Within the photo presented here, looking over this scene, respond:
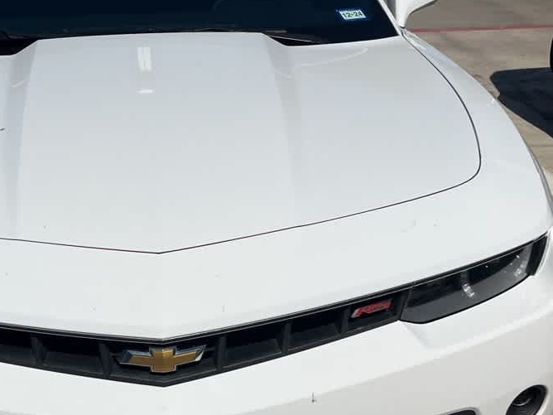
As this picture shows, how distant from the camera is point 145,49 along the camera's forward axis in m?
3.38

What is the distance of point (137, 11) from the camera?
3673 millimetres

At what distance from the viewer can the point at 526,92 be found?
25.2 ft

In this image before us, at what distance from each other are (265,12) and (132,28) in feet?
1.55

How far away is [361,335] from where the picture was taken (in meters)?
2.34

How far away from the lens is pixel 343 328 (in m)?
2.33

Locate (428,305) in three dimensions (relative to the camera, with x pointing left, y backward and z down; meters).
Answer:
(-0.33, -2.41, 0.22)

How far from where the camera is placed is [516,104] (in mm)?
7311

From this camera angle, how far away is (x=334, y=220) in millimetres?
2411

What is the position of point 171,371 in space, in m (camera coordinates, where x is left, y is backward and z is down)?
(0.22, -2.21, 0.34)

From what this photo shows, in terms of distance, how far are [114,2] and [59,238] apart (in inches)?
62.2

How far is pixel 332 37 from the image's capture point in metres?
3.63

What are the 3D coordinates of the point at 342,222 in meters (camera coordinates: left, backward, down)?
(-0.14, -2.41, 0.03)

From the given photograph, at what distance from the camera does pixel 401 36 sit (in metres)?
3.75

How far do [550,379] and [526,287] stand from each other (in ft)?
0.76
